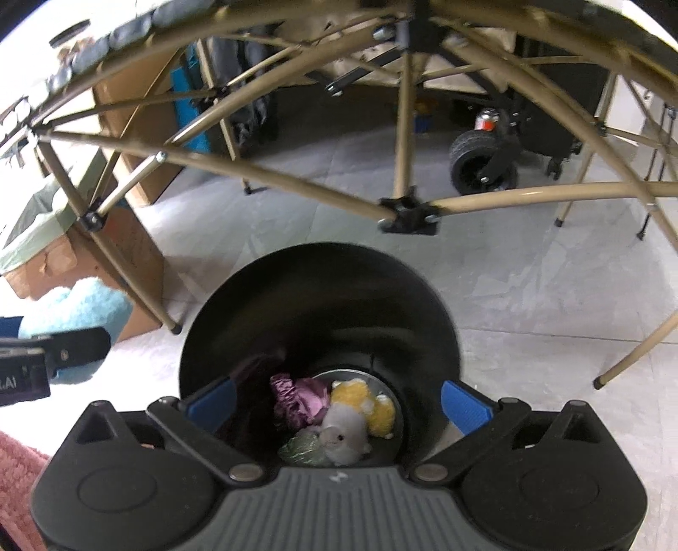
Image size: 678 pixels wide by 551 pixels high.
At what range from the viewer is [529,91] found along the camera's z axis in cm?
12.3

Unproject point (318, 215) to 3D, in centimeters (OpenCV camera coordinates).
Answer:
(-5.1, -20.7, 70.9)

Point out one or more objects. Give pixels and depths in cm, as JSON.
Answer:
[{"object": "small white plush toy", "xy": [343, 436], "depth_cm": 34.8}, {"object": "crumpled purple wrapper", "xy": [296, 399], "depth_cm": 39.7}, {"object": "greenish crumpled bag", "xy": [303, 451], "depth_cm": 35.7}, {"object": "yellow plush toy", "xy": [364, 402], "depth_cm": 38.6}, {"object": "bin", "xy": [318, 305], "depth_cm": 35.1}]

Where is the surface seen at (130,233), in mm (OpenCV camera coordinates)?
(-428, -147, 528)

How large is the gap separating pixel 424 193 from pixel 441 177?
96mm

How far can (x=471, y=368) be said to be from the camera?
0.49m

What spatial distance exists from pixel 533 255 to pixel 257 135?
709mm

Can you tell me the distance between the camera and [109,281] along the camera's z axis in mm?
434

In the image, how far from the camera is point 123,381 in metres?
0.52

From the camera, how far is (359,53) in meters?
0.52

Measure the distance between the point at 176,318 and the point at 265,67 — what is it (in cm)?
57.9

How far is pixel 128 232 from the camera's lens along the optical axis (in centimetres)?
51.8

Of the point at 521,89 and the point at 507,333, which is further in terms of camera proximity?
the point at 507,333

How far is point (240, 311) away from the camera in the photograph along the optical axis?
29.3cm

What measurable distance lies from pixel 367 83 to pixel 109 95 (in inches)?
25.97

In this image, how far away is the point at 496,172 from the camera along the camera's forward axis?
59.9 cm

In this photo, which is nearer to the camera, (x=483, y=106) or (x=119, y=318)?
(x=119, y=318)

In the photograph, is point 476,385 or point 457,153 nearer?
point 476,385
